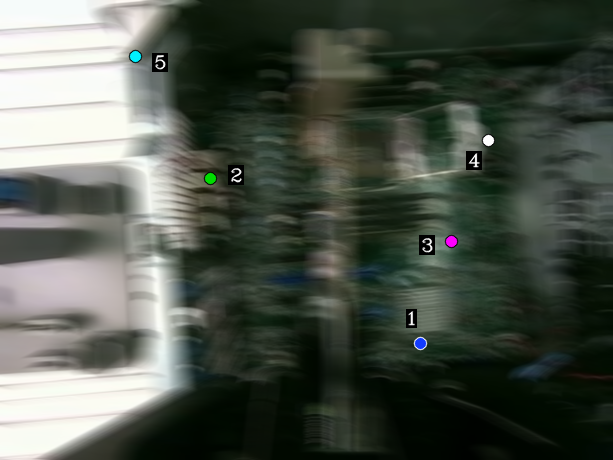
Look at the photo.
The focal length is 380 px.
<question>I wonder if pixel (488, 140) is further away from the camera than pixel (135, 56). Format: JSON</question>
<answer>{"answer": true}</answer>
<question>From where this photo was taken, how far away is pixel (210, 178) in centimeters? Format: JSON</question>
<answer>{"answer_cm": 31.5}</answer>
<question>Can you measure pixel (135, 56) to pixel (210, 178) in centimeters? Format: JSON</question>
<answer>{"answer_cm": 11.0}</answer>
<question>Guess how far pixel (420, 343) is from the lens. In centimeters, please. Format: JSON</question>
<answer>{"answer_cm": 37.7}</answer>
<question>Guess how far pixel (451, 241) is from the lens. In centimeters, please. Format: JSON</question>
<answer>{"answer_cm": 37.5}</answer>
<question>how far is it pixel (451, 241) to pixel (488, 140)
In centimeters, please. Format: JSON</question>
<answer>{"answer_cm": 10.7}</answer>
